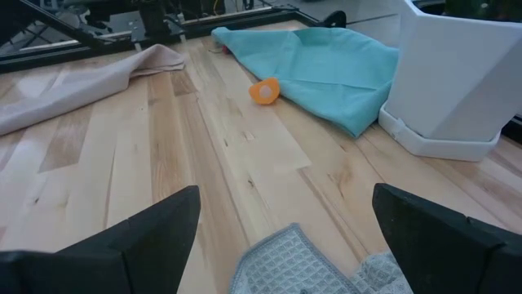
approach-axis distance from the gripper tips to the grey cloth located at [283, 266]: 6 centimetres
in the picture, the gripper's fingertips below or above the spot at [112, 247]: Above
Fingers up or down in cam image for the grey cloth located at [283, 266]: Down
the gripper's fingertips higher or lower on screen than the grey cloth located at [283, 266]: Higher
